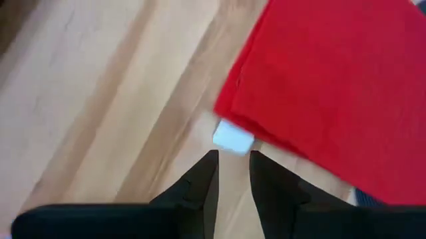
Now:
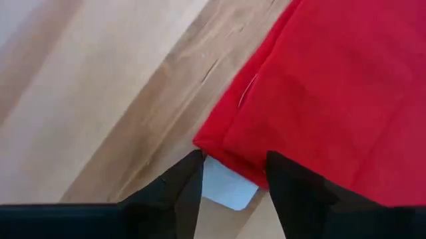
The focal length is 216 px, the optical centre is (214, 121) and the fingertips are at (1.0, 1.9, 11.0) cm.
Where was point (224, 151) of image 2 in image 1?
[232, 115]
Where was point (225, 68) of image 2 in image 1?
[225, 64]
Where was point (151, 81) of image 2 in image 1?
[181, 78]
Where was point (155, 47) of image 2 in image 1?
[181, 55]
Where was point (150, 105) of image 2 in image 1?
[183, 92]
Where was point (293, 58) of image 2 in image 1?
[267, 52]
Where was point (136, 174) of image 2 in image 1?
[180, 135]
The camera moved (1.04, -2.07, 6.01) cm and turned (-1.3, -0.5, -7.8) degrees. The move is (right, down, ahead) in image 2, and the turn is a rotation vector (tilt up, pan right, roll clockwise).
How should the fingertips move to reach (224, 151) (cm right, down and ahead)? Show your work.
In image 1: (232, 115)
Lens distortion: small
Corrected for the turn = (232, 115) rotated by (1.3, 0.5, 7.8) degrees = (235, 113)
Shift in y = 113 - 151 = -38 px
Pixels from centre = 113 - 121 = -8 px
Depth = (focal length * move down - pixels from centre * move ahead) / shift = (216 * (-2.07) - (-8) * 6.01) / (-38) = (-447.12 - (-48.08)) / (-38) = -399.04 / (-38) = 10.5 cm
Right of the camera = (x - centre x) * depth / focal length = (224 - 214) * 10.5 / 216 = 0.5 cm
Down from the camera = (y - centre y) * depth / focal length = (151 - 121) * 10.5 / 216 = 1.5 cm
From the fingertips = (right, down, depth) - fingertips = (0.5, 1.5, 10.5) - (1.0, 1.9, 11.0) = (-0.5, -0.4, -0.5) cm
Would the fingertips close on that exact spot? yes
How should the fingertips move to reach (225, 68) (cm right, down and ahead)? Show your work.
In image 1: (225, 64)
Lens distortion: small
Corrected for the turn = (225, 64) rotated by (1.3, 0.5, 7.8) degrees = (235, 61)
Shift in x = 235 - 225 = 10 px
Pixels from centre = 235 - 214 = 21 px
Depth = (focal length * move right - pixels from centre * move ahead) / shift = (216 * 1.04 - 21 * 6.01) / 10 = (224.64 - 126.21) / 10 = 98.43 / 10 = 9.8 cm
Right of the camera = (x - centre x) * depth / focal length = (225 - 214) * 9.8 / 216 = 0.5 cm
Down from the camera = (y - centre y) * depth / focal length = (68 - 121) * 9.8 / 216 = -2.4 cm
From the fingertips = (right, down, depth) - fingertips = (0.5, -2.4, 9.8) - (1.0, 1.9, 11.0) = (-0.5, -4.3, -1.2) cm
Would the fingertips close on that exact spot? no
